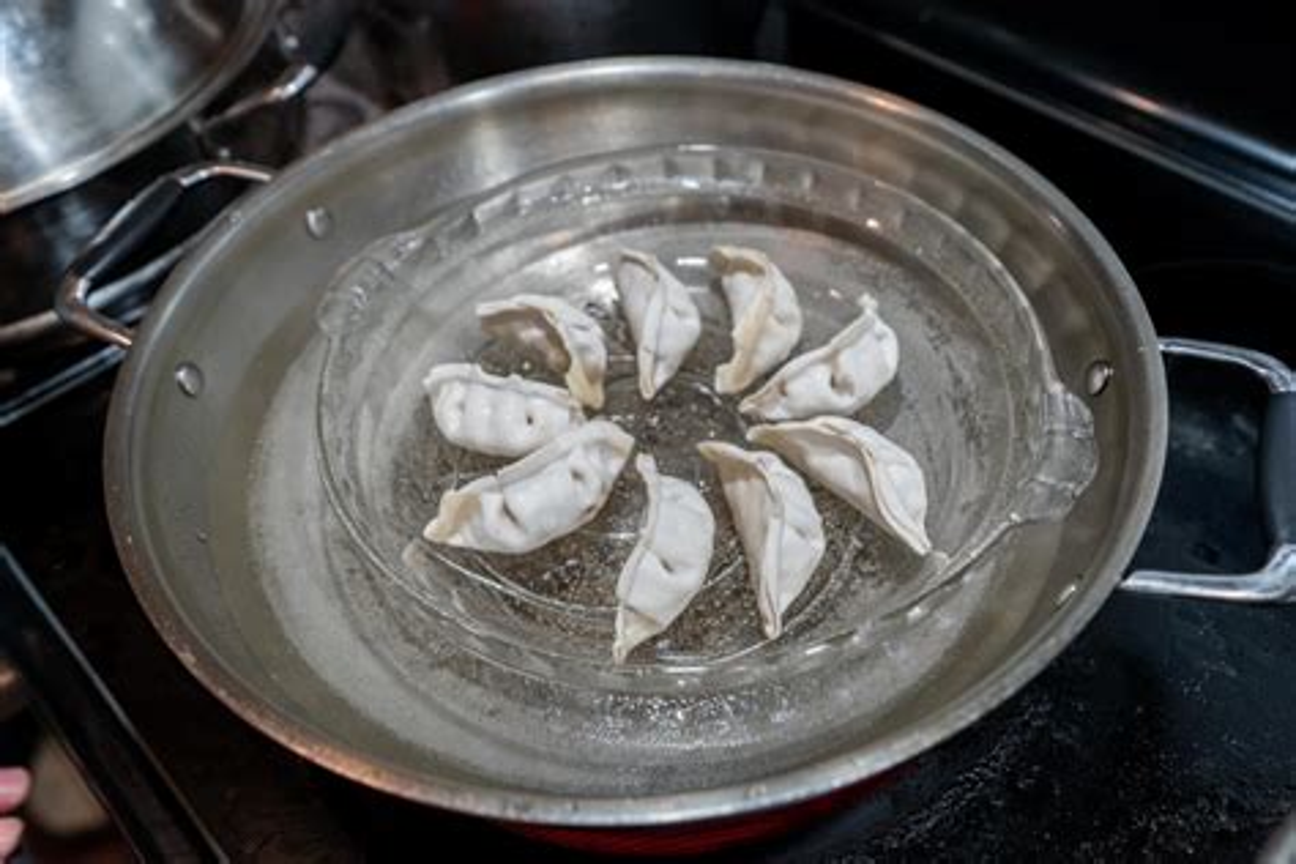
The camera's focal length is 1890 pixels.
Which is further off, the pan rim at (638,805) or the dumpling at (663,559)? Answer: The dumpling is farther.
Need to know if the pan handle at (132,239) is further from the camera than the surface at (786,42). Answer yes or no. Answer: No.
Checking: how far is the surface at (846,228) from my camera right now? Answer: 80.1 cm from the camera.
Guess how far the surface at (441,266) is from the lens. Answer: Maybe 80.0 cm.
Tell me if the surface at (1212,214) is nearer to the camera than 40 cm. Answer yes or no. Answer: No.
